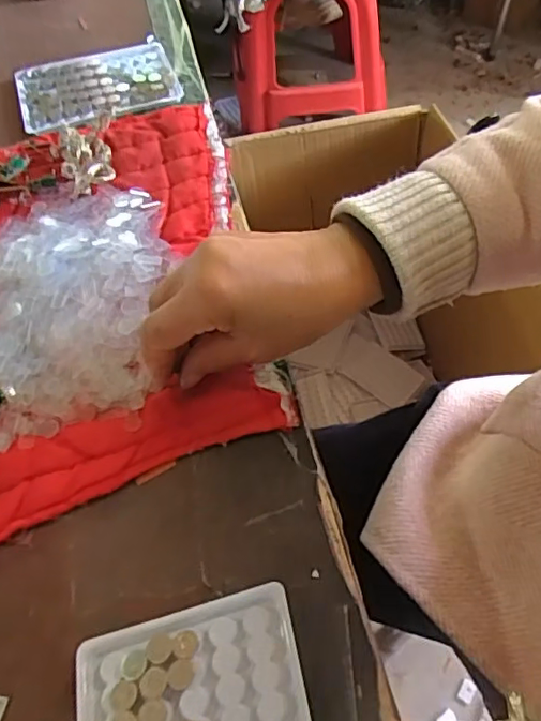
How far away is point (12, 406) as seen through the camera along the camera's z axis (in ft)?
1.207

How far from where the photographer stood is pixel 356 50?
1.344 m

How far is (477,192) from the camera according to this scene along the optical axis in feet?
1.027

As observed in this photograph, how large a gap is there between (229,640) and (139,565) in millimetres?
60

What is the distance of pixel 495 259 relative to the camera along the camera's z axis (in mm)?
329

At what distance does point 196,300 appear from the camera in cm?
29.5

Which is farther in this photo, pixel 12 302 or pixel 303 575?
pixel 12 302

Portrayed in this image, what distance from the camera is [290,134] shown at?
0.818m

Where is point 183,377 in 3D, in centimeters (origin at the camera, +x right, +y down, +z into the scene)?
(-4.7, 0.8, 36.2)

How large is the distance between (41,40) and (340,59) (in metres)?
1.281

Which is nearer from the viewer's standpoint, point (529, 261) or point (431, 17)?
point (529, 261)

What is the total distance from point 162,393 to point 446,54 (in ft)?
5.609

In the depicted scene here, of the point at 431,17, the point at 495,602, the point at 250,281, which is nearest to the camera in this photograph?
the point at 250,281

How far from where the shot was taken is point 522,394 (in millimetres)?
417

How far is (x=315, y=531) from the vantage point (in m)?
0.323

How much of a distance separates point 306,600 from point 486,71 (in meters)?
1.751

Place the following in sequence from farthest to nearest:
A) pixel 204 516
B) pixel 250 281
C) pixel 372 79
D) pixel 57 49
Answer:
pixel 372 79 → pixel 57 49 → pixel 204 516 → pixel 250 281

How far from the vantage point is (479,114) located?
5.068 ft

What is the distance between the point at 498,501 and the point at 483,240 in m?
0.178

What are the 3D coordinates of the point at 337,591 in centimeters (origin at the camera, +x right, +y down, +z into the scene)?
(3.5, 11.0, 30.8)

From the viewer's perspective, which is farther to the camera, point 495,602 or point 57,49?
point 57,49

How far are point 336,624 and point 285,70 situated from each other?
1715 millimetres

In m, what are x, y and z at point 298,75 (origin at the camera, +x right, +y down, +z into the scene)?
(0.085, -0.847, 1.706)
